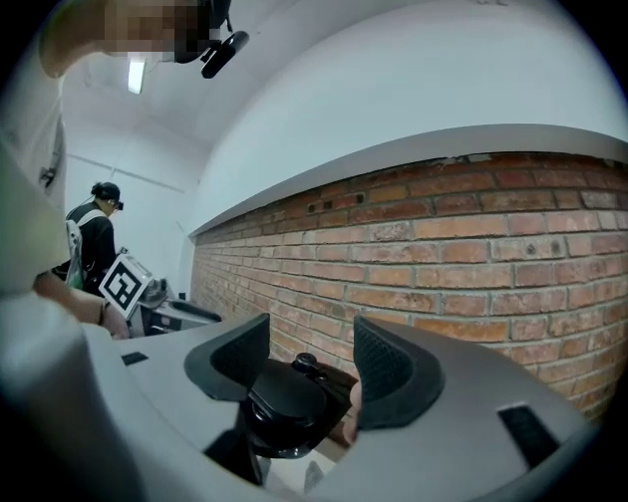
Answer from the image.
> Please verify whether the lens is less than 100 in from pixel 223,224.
yep
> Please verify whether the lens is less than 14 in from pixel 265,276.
nope
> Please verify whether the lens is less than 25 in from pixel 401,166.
yep
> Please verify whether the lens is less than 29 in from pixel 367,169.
yep
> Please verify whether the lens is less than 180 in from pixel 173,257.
yep
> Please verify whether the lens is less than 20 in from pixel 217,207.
nope
